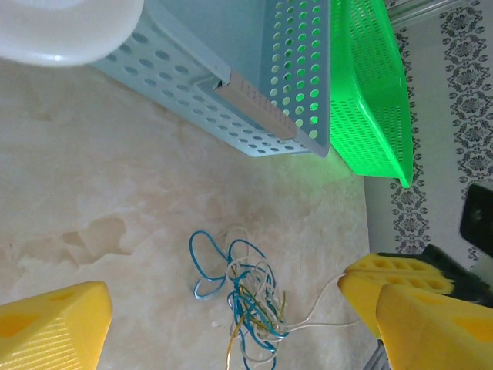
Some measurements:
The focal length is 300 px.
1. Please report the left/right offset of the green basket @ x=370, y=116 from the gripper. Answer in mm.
Seen from the wrist camera, the green basket @ x=370, y=116 is offset from the fingertips by 152 millimetres to the right.
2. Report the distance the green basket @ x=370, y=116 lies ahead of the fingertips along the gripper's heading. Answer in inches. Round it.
Only counting the approach direction, the green basket @ x=370, y=116 is forward of the fingertip plane by 12 inches.
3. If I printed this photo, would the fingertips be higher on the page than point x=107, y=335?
Yes.
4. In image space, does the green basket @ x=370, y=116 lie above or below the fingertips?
In the picture, the green basket @ x=370, y=116 is above the fingertips.
